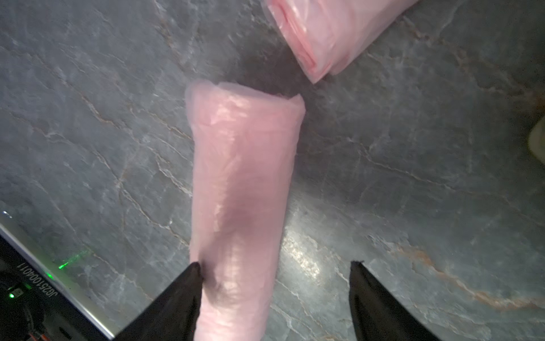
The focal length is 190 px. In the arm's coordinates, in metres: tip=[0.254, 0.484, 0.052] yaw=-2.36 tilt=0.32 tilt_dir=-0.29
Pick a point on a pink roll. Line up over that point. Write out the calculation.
Pink roll: at (235, 295)
Going straight down, the gripper lands at: (282, 235)
Gap right in the picture ~ -0.019 m
Gap up in the picture ~ -0.009 m
Picture right, in the arm's axes = (cos(yaw), sin(yaw)) = (cos(-2.36), sin(-2.36)) = (-0.710, -0.704)
Picture up, in the arm's axes = (-sin(yaw), cos(yaw)) = (0.704, -0.710)
Move = gap right * picture right + gap up * picture up = -0.019 * (-0.710, -0.704) + (-0.009) * (0.704, -0.710) = (0.007, 0.020) m
New position = tip + move = (0.254, 0.484) + (0.007, 0.020) = (0.261, 0.504) m
Length of the move = sqrt(0.007**2 + 0.020**2) = 0.021 m
Lined up before the move (within 0.02 m)? 0.021 >= 0.02, so no
